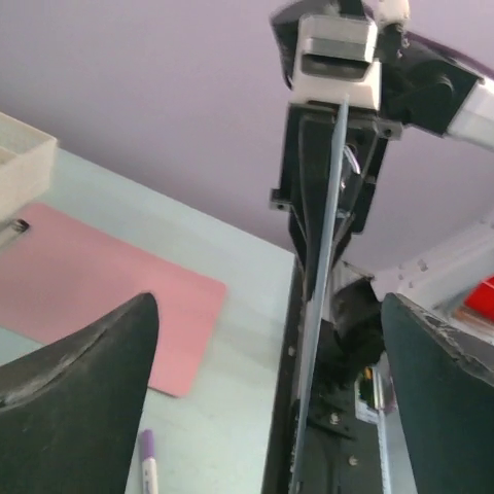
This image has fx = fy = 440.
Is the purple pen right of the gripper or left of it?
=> Left.
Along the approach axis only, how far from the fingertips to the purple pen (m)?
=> About 0.017 metres.
